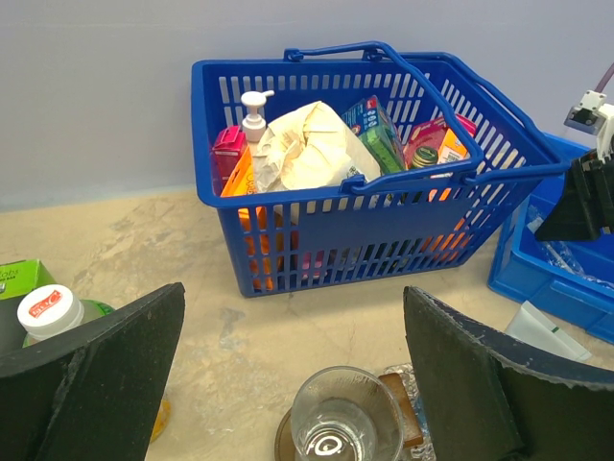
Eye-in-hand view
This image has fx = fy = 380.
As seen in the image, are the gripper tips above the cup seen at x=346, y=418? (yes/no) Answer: yes
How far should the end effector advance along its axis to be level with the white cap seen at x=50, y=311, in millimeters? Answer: approx. 30 millimeters
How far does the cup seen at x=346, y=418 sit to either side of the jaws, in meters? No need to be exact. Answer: right 0.04 meters
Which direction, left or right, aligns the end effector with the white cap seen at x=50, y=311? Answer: left
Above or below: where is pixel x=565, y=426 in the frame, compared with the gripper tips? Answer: below
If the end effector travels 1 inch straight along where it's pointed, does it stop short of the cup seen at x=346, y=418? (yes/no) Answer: no
